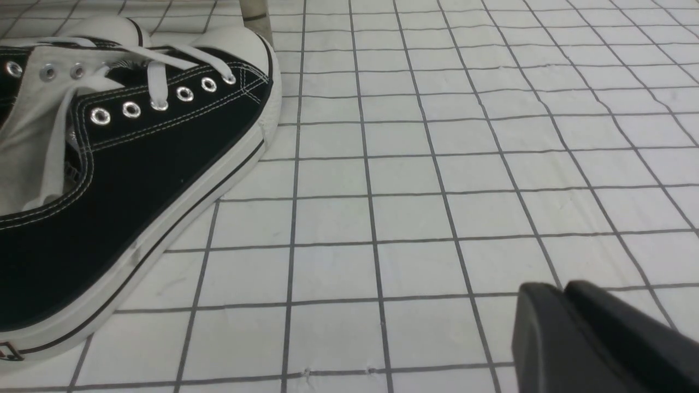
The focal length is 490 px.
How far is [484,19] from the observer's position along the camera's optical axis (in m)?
0.52

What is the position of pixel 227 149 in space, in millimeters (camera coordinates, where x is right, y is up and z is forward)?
(-78, 33, 316)

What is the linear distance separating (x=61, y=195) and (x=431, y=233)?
0.20 metres

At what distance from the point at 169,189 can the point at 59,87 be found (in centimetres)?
7.8

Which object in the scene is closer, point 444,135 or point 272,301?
point 272,301

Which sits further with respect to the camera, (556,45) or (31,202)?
(556,45)

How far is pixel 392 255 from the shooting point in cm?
28.6

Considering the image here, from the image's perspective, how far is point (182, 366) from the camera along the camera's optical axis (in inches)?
9.34

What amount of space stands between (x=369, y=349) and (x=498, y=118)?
22.3 centimetres

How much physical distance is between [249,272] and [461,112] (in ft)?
0.70

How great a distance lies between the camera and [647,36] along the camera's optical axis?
48.6 centimetres

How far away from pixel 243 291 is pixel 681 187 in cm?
28.9

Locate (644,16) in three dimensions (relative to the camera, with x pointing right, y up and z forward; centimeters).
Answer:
(31.0, 19.4, 52.1)

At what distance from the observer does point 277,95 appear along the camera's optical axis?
1.197 ft

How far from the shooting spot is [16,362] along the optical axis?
238mm

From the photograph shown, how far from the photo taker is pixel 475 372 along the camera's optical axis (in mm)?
235

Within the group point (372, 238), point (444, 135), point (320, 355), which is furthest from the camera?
point (444, 135)

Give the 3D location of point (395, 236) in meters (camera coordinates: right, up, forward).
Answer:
(0.028, -0.022, 0.297)

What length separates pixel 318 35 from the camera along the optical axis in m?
0.49

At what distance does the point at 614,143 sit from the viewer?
1.191ft

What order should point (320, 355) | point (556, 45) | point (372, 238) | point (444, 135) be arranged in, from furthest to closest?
point (556, 45), point (444, 135), point (372, 238), point (320, 355)

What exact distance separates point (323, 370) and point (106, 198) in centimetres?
13.9

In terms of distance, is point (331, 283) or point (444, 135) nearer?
point (331, 283)
